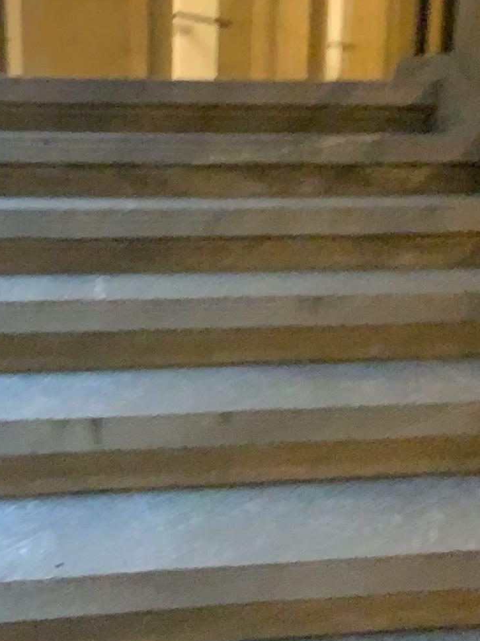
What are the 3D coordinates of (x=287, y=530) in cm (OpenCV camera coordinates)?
(8, 33, 167)

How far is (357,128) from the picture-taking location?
2979 millimetres

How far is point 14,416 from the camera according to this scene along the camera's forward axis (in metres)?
1.82

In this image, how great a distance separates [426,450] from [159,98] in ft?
4.54

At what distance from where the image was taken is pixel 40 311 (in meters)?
2.09

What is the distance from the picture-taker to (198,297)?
2148 millimetres

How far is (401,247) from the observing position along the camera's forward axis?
261 cm

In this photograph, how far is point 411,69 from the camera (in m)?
3.17

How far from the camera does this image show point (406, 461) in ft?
6.49

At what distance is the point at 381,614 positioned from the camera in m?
1.66

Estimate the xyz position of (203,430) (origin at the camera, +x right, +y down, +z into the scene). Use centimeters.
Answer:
(-7, 20, 188)

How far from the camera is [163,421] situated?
186cm

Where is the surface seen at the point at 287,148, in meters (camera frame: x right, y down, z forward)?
(0.12, -0.45, 2.81)
